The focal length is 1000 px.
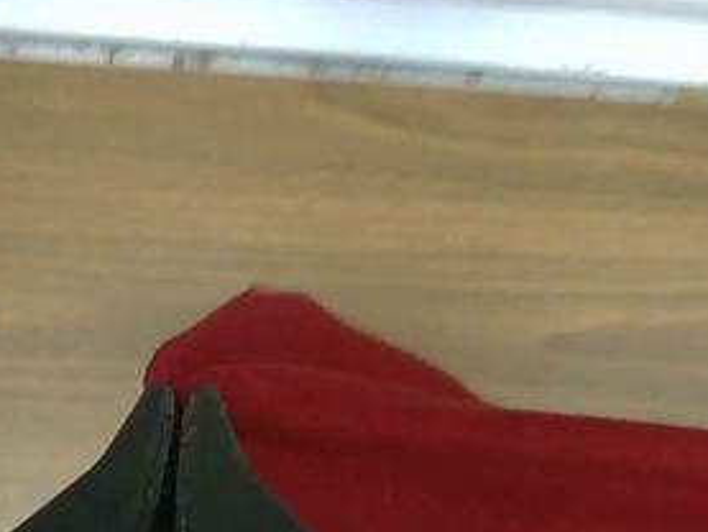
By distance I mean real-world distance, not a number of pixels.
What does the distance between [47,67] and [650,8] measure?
17.1cm

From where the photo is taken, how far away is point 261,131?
27.7 cm

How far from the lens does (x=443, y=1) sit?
289 mm

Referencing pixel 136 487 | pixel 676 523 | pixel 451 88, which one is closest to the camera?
pixel 136 487

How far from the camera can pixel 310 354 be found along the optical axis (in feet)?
0.844

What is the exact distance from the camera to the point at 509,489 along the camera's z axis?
256mm

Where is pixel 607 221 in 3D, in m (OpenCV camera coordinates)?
(0.067, -0.012, 0.281)

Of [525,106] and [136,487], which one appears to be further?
[525,106]

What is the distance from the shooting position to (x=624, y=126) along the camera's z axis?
287 millimetres

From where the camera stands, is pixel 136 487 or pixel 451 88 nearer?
pixel 136 487

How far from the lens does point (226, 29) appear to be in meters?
0.283

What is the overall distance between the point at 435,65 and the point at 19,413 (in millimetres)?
149

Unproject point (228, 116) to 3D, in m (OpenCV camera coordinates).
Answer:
(-0.035, -0.042, 0.277)

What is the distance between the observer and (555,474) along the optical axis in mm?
258

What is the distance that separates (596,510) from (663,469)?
0.020 m

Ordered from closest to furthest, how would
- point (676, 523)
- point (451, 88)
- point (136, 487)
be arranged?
point (136, 487) → point (676, 523) → point (451, 88)

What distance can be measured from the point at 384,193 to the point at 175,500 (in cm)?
18.5

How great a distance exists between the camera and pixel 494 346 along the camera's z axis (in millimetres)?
270

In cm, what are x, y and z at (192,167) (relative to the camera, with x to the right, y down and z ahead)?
(-4.5, -2.7, 27.3)

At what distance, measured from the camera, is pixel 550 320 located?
273 millimetres

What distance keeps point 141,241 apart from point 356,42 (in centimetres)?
8.3

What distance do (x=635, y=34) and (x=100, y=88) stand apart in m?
0.151
